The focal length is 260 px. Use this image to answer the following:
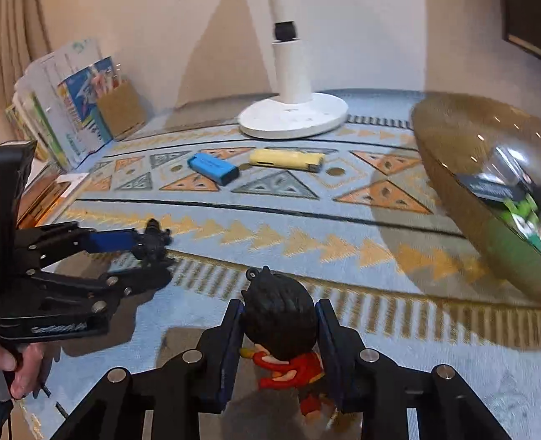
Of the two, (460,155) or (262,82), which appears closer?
(460,155)

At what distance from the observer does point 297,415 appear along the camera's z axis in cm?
10.2

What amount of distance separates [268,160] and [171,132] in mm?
269

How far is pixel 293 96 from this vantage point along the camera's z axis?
35.3 centimetres

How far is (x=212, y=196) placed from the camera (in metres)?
0.251

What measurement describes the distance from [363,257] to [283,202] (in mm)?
87

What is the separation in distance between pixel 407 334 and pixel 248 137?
0.981ft

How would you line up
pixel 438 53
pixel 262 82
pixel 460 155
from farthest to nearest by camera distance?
pixel 262 82 > pixel 438 53 > pixel 460 155

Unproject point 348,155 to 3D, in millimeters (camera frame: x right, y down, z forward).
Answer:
(84, -70, 262)

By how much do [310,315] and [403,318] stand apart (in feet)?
0.228

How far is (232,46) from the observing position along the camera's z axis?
392 mm

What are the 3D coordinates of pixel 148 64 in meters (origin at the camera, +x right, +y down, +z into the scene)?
(-0.278, -0.361, 0.461)

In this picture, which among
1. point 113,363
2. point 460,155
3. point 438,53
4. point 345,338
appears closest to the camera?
point 345,338

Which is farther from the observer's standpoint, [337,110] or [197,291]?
[337,110]

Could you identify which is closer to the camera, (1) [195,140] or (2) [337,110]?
(2) [337,110]

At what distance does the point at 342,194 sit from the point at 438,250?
0.313 ft

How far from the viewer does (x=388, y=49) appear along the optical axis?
30.8cm

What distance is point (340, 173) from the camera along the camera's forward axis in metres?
0.241

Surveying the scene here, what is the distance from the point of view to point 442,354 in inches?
4.16

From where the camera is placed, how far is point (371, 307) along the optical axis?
13.9 centimetres

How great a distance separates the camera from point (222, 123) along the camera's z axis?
1.309 feet

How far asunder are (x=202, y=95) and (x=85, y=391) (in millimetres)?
536

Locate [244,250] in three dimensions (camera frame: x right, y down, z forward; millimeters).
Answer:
(-20, 23, 192)
